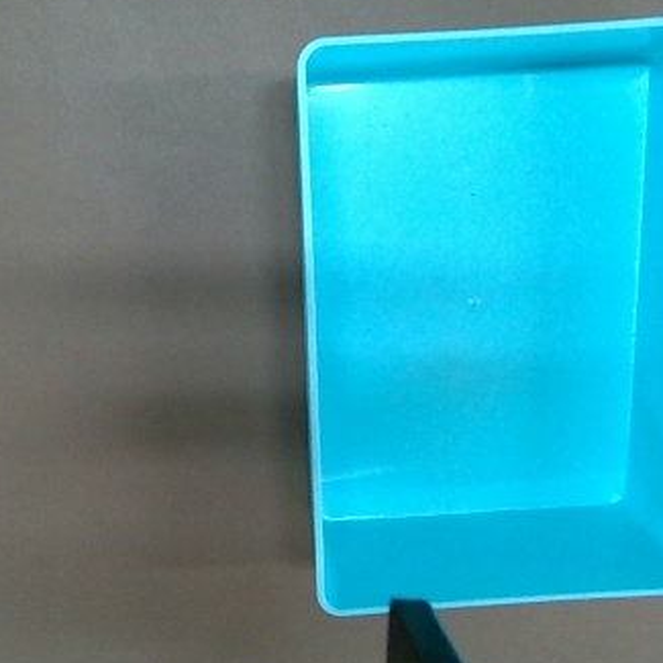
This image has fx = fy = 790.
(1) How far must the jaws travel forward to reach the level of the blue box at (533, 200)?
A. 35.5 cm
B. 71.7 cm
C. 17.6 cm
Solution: A
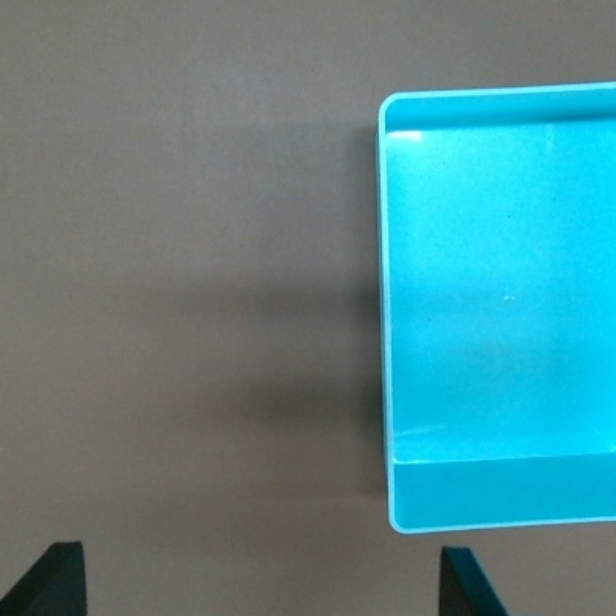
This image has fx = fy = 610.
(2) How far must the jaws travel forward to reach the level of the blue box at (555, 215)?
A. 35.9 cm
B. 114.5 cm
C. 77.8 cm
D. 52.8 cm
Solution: A
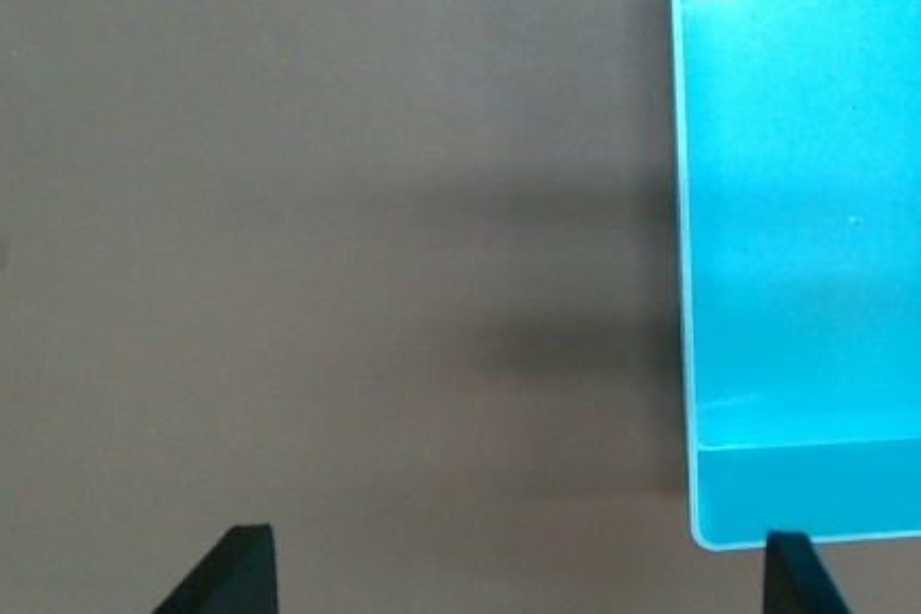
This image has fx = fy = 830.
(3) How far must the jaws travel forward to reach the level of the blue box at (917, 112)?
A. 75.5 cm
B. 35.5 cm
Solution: B
